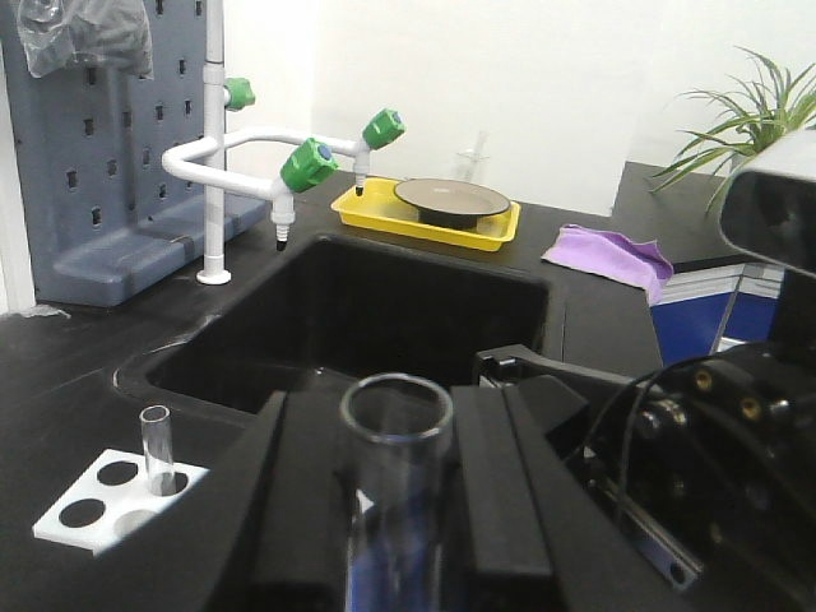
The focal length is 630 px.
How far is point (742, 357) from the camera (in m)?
0.196
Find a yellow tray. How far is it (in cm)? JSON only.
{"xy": [403, 225], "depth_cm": 111.3}
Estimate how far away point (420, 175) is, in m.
1.435
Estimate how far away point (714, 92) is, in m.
2.006
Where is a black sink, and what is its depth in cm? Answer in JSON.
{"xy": [384, 307], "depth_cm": 107.2}
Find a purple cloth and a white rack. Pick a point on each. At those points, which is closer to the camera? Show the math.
Purple cloth: at (611, 250), depth ≈ 111.6 cm
White rack: at (96, 504), depth ≈ 37.2 cm
Depths: 37.2 < 111.6
Closer to the camera: white rack
